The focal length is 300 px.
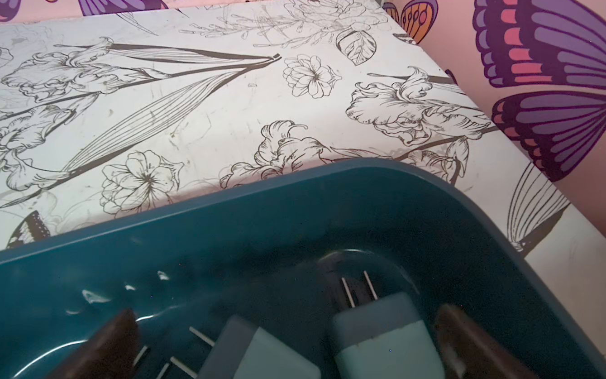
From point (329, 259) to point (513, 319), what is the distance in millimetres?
90

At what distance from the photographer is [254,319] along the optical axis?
172 millimetres

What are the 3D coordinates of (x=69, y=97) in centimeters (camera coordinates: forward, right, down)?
(25.6, -21.1, -7.7)

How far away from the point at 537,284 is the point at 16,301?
0.209 metres

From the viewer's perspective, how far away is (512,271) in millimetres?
135

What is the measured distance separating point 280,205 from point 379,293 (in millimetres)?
79

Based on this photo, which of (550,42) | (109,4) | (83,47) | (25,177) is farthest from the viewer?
(109,4)

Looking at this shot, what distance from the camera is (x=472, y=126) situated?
0.285 meters

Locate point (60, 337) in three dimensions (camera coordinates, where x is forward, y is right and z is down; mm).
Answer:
(148, -116, 65)

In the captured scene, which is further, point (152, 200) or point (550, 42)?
point (550, 42)

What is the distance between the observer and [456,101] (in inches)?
11.98

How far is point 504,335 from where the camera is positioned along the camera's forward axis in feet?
0.480

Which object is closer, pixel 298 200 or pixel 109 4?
pixel 298 200

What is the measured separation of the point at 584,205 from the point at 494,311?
0.666 feet

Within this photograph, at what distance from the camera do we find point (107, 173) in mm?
218

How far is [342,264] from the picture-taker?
0.191m

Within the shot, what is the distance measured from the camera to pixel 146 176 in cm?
22.1

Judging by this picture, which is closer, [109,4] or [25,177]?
[25,177]

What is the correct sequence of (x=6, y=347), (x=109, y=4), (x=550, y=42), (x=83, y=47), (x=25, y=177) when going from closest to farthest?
1. (x=6, y=347)
2. (x=25, y=177)
3. (x=550, y=42)
4. (x=83, y=47)
5. (x=109, y=4)

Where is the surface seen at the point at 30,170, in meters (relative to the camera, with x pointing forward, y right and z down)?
(0.212, -0.199, -0.013)

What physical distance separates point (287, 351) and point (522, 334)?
98mm

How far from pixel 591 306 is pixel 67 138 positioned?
37.7cm

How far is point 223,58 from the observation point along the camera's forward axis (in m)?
0.310
